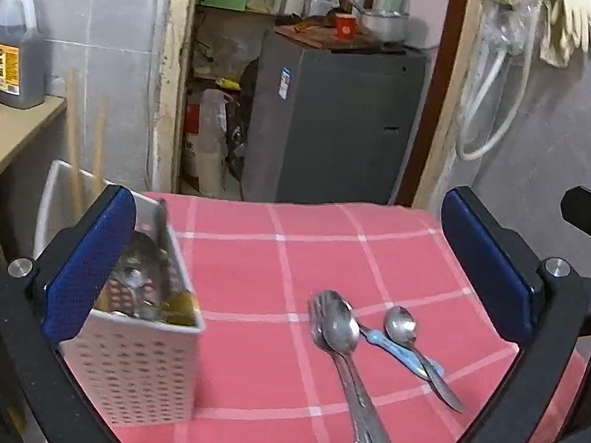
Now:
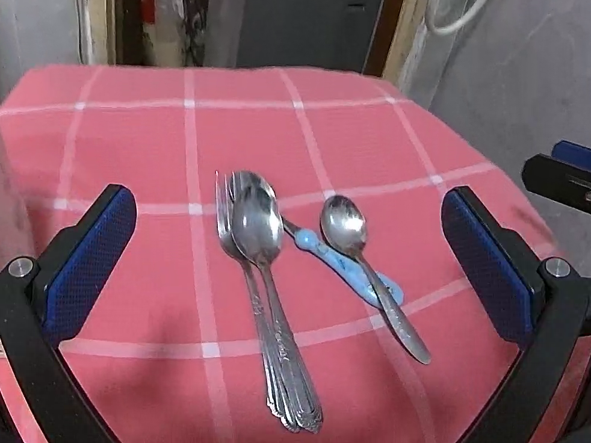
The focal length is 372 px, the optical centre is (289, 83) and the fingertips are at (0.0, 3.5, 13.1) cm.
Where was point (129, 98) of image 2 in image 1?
[230, 231]
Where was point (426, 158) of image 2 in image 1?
[458, 276]
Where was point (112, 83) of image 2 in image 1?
[212, 216]
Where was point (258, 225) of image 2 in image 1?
[344, 329]
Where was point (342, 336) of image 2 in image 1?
[403, 398]
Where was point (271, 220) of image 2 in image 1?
[352, 325]
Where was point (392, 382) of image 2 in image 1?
[439, 426]
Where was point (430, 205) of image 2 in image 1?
[463, 309]
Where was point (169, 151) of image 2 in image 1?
[269, 275]
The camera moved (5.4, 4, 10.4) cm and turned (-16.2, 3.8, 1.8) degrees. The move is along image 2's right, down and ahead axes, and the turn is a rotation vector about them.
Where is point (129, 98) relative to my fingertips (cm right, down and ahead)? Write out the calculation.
Match in image 1: (230, 231)
Lens distortion: too large to triangulate
Depth ≈ 31.5 cm
Right of the camera ≈ -14.5 cm
Down from the camera ≈ 1.4 cm
Offset = (right, down, depth) - fingertips = (-14.5, 1.4, 31.5) - (0.0, 3.5, 13.1) = (-14.5, -2.1, 18.4) cm
Between the fingers? no
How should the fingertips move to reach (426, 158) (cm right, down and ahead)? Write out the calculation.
Match in image 1: (458, 276)
Lens distortion: too large to triangulate
Depth ≈ 31.8 cm
Right of the camera ≈ 12.5 cm
Down from the camera ≈ 6.9 cm
Offset = (right, down, depth) - fingertips = (12.5, 6.9, 31.8) - (0.0, 3.5, 13.1) = (12.5, 3.4, 18.7) cm
Between the fingers? no
